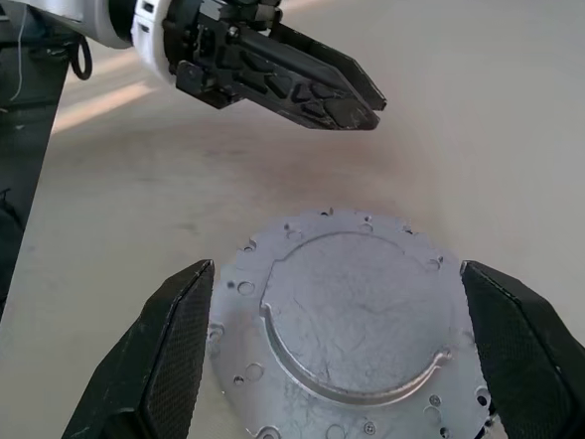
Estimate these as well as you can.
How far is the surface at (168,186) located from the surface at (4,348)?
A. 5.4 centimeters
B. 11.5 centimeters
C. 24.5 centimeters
B.

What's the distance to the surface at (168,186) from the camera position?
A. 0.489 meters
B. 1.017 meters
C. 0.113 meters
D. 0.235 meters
D.

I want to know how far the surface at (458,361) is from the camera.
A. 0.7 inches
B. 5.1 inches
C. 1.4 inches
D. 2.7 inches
B.

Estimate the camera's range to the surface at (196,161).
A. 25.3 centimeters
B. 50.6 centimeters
A.

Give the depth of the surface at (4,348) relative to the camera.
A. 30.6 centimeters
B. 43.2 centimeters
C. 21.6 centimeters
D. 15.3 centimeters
D.

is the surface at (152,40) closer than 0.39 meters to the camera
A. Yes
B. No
A.

